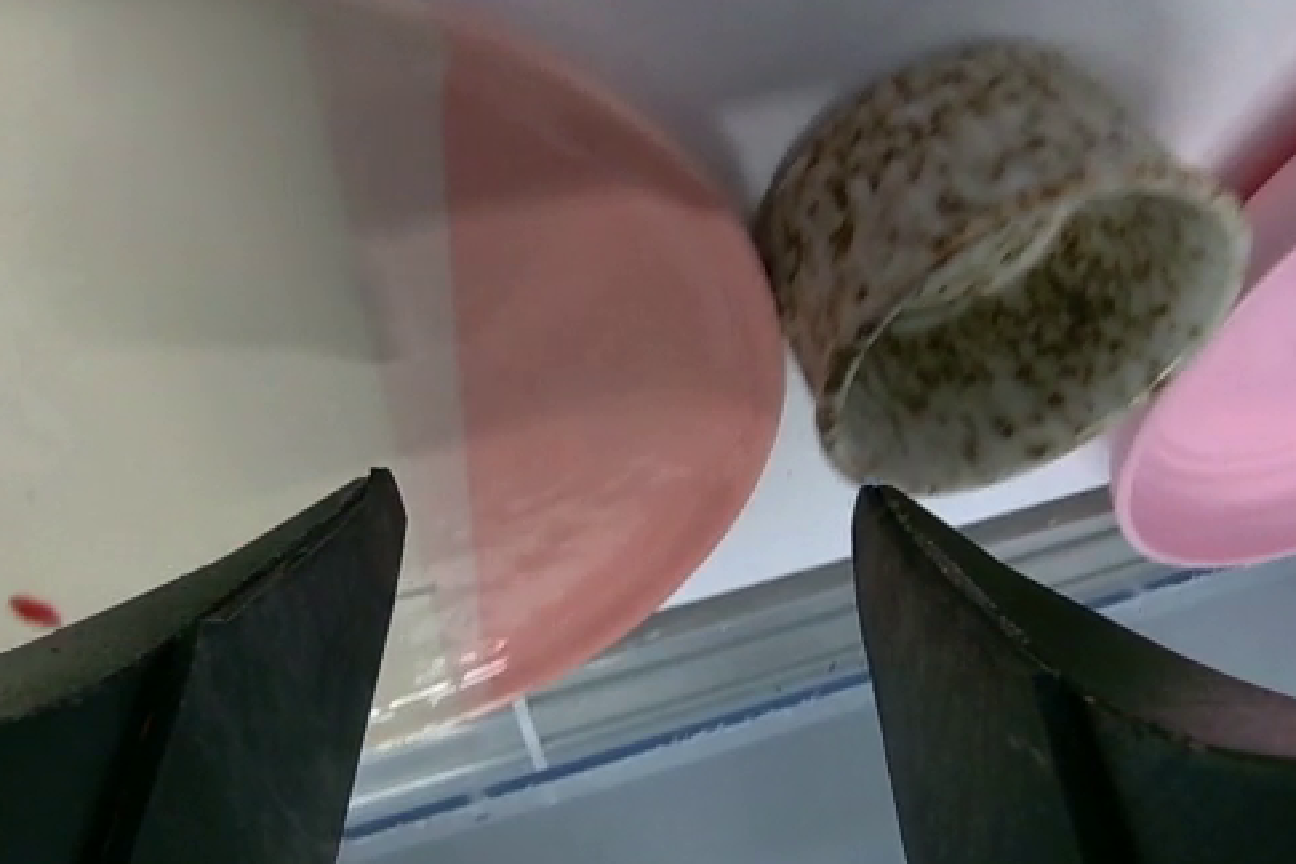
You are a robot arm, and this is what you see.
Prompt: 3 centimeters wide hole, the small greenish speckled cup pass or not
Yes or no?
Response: No.

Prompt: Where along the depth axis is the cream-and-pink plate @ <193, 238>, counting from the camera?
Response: About 14.2 centimeters.

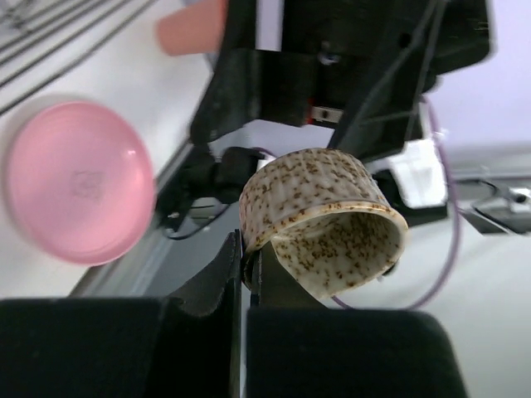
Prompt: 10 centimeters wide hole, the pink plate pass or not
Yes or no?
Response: No.

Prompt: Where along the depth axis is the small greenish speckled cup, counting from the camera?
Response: About 11.4 centimeters.

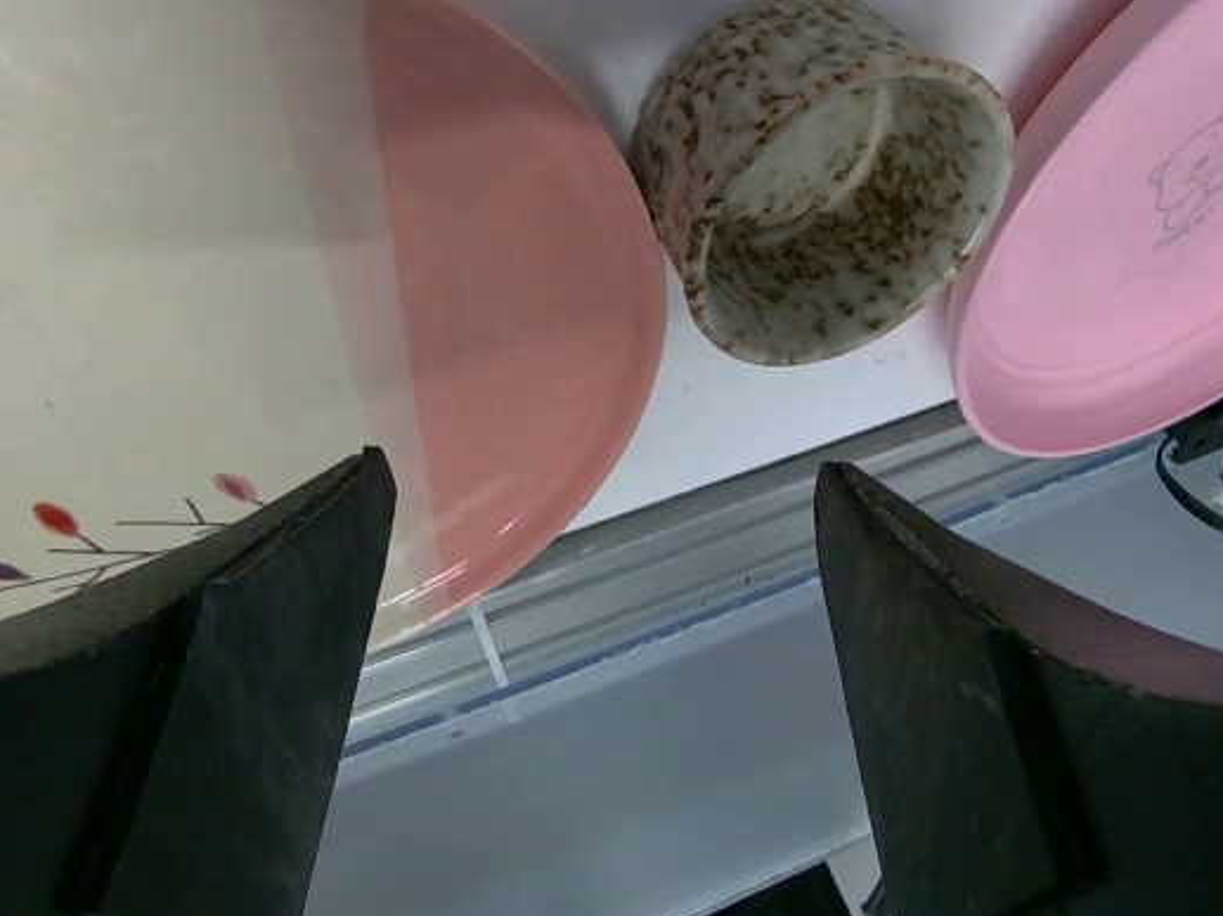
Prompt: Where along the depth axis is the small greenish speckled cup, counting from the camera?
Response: About 21.3 centimeters.

